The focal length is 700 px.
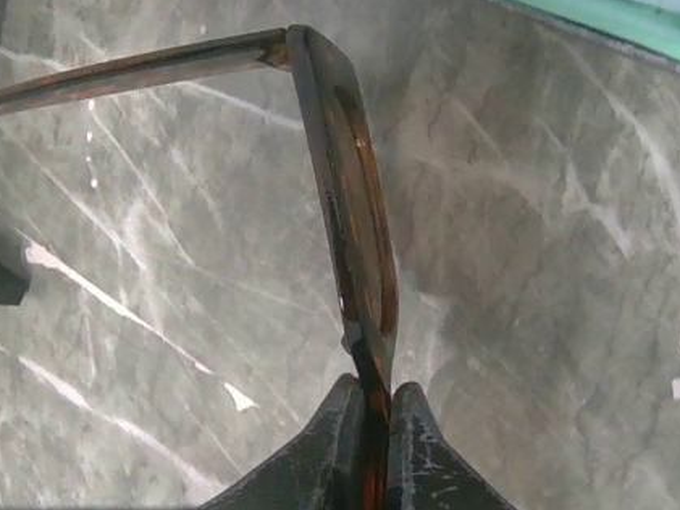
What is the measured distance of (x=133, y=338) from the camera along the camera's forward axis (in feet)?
0.711

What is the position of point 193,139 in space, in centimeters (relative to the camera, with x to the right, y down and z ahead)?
(-3.8, -3.0, 19.4)

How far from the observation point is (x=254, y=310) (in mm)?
192

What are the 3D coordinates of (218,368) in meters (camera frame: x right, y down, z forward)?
(-0.034, 0.033, 0.202)

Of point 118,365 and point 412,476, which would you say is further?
point 118,365

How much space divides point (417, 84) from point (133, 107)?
0.279ft

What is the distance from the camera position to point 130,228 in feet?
0.688

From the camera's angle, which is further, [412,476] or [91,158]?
[91,158]

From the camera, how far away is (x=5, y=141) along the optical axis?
0.229 metres

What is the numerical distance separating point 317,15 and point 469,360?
8.9 cm

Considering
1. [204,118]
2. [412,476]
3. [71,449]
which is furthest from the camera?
[71,449]

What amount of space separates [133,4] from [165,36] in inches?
0.52

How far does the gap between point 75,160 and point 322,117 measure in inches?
4.68

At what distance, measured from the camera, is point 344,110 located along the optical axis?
0.142 m

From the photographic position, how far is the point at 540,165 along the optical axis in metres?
0.148

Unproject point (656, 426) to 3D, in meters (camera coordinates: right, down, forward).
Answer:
(0.069, 0.037, 0.143)

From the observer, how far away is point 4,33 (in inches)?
8.72

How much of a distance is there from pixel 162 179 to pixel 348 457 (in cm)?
12.5

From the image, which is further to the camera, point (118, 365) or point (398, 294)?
point (118, 365)

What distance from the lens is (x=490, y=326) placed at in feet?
0.521

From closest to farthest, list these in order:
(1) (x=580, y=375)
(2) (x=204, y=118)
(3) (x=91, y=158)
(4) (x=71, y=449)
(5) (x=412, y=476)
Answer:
(5) (x=412, y=476) < (1) (x=580, y=375) < (2) (x=204, y=118) < (3) (x=91, y=158) < (4) (x=71, y=449)

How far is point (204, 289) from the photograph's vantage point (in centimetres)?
20.0

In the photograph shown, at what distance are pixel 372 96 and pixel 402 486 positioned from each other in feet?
0.340
